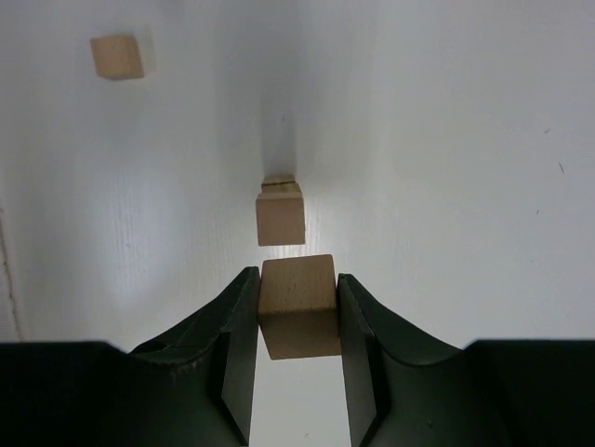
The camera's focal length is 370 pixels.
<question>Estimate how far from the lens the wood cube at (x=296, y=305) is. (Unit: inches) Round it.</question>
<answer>5</answer>
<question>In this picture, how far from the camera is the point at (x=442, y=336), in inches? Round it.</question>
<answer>17</answer>
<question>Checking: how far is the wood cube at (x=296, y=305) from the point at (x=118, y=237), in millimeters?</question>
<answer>304</answer>
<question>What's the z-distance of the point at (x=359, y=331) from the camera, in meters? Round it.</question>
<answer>0.09</answer>
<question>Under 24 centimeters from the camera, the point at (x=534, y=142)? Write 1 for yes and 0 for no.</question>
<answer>0</answer>
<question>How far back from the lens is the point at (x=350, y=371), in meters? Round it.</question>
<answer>0.11</answer>
